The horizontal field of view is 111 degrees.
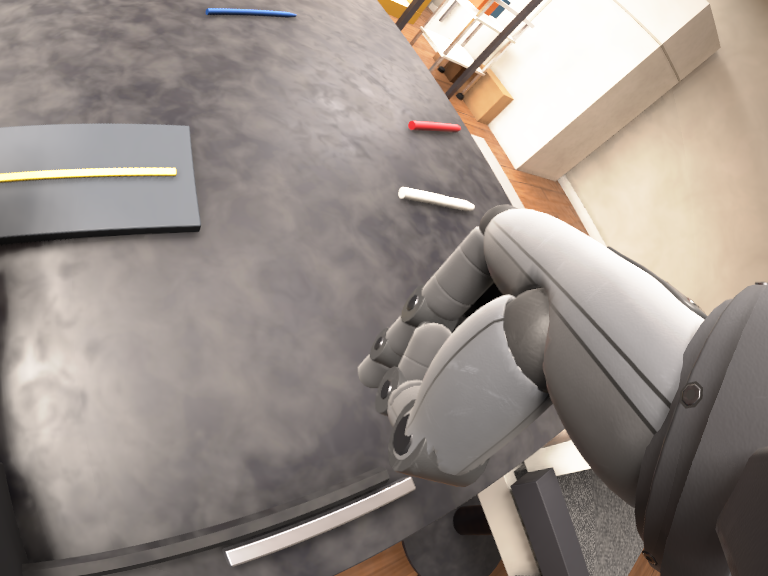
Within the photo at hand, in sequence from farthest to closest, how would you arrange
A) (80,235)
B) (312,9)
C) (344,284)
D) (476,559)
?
(476,559) → (312,9) → (344,284) → (80,235)

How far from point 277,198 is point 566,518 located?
68.7 cm

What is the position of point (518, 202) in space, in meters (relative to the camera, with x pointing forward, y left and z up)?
(2.173, -0.779, 0.495)

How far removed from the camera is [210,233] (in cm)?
35.5

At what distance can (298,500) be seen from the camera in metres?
0.268

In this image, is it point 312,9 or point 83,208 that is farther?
point 312,9

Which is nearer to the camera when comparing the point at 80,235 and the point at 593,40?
the point at 80,235

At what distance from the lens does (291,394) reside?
329mm

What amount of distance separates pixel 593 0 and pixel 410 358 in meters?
3.185

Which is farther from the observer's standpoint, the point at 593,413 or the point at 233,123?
the point at 233,123

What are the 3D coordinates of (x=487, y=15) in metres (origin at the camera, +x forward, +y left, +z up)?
(2.466, -0.790, 2.081)

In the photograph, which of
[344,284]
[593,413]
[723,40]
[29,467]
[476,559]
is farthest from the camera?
[723,40]

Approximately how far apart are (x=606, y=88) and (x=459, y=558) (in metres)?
2.754

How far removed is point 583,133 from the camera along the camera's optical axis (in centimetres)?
258.8

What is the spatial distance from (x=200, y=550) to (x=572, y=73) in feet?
10.071

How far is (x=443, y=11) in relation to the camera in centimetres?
311.4

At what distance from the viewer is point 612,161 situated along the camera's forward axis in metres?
2.867

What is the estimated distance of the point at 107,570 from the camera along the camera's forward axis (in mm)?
165

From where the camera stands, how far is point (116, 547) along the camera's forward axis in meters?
0.192

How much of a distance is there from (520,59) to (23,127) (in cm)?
319.0

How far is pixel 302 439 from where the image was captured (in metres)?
0.314

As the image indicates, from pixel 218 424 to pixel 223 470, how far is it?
0.037 meters

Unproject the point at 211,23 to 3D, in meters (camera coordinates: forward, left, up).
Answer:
(0.510, 0.284, 0.436)
